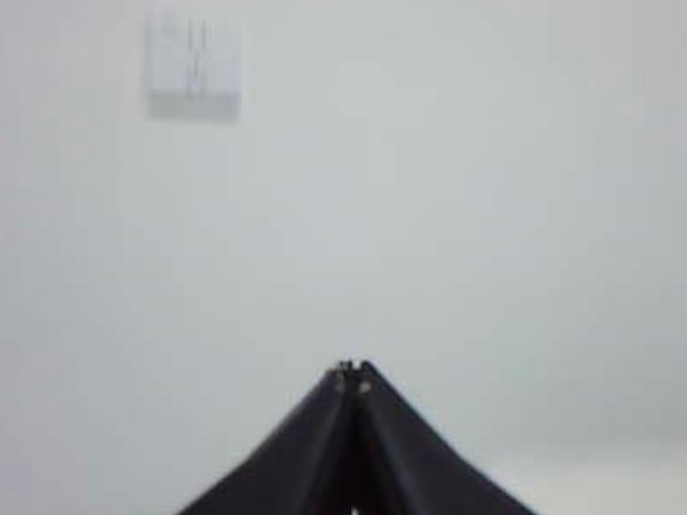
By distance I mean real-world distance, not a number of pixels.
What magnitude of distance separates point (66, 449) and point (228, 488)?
756 millimetres

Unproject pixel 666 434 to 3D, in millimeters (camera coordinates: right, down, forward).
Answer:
(374, 204, 922)

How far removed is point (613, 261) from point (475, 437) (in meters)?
0.249

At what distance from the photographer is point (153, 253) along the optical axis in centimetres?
77.7

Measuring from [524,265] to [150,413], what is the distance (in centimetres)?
42.3

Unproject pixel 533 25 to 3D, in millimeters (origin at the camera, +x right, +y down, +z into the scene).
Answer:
(202, -248, 833)

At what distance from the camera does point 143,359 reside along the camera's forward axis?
2.587 feet

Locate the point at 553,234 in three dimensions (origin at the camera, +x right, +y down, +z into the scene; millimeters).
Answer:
(232, -26, 867)

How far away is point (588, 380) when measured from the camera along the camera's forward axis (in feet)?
2.939

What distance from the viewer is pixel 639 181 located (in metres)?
0.879

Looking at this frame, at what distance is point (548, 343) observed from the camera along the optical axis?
882mm

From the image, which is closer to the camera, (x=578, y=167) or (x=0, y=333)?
(x=0, y=333)

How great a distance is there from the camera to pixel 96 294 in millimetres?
769

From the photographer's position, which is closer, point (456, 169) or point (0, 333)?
point (0, 333)

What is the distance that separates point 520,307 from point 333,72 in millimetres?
328

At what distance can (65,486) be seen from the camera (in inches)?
31.09

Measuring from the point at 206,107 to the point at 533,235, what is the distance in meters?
0.376

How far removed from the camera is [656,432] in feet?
3.016

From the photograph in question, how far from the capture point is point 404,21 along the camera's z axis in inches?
31.64

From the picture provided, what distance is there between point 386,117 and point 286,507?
749mm

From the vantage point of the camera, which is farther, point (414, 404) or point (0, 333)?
point (414, 404)
